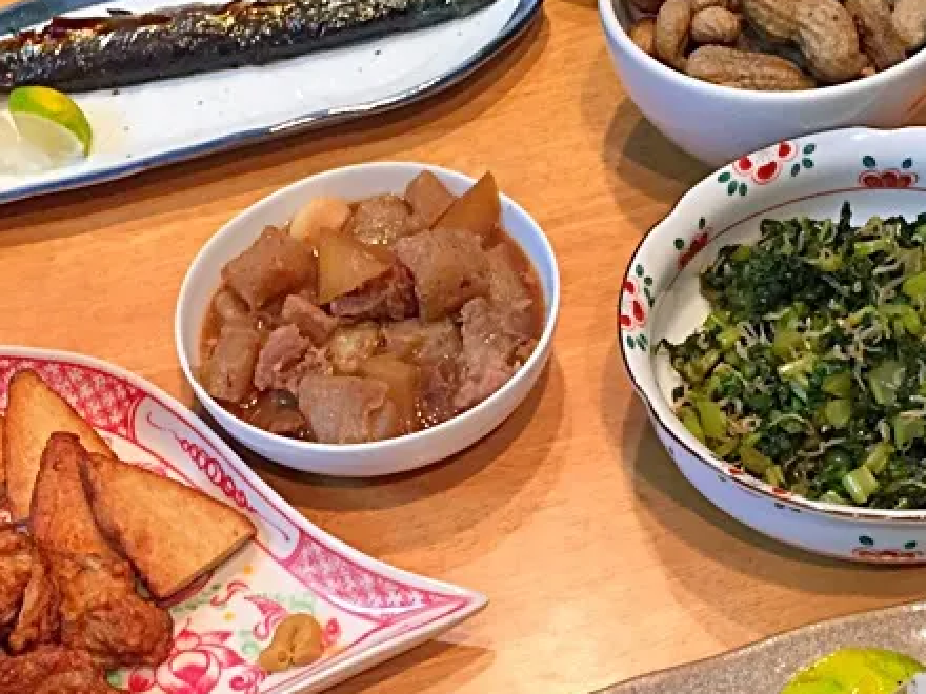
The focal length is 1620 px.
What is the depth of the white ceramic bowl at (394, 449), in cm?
56.0
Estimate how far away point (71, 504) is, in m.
0.530
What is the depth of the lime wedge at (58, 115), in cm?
65.5
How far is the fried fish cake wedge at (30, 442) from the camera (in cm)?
56.0
